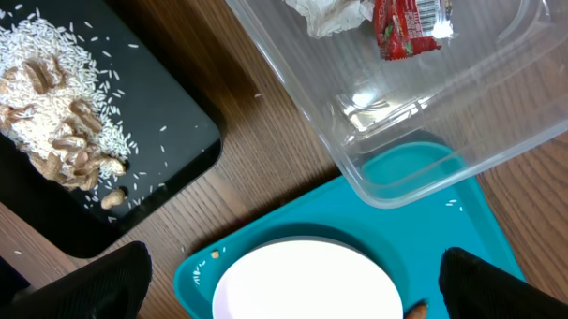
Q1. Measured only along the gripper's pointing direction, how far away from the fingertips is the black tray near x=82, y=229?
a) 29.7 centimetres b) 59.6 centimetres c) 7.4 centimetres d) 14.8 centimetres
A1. d)

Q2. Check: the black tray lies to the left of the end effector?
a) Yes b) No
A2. a)

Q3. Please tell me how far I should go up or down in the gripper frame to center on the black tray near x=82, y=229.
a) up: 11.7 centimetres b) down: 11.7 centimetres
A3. b)

